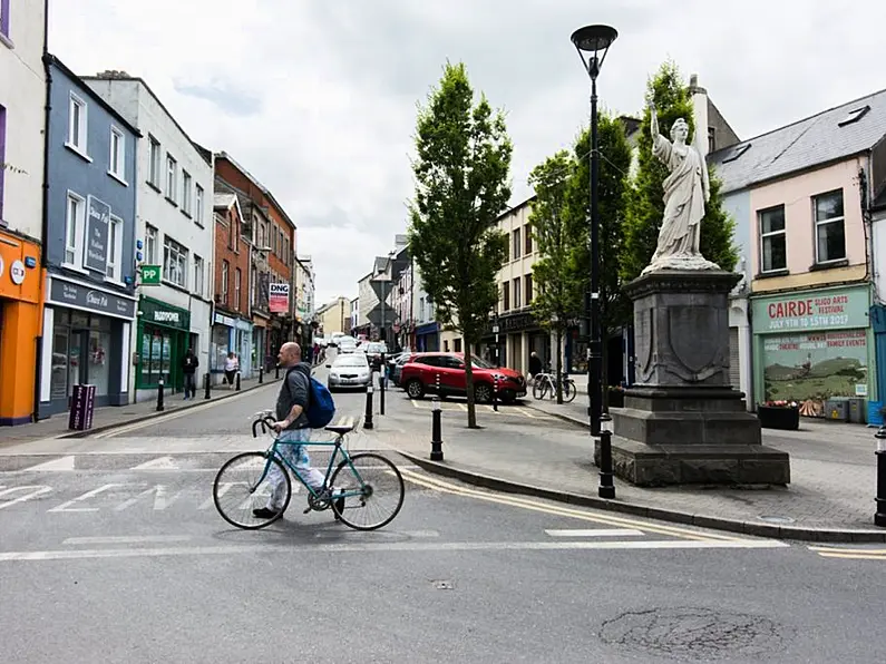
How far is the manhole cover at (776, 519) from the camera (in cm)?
709.4
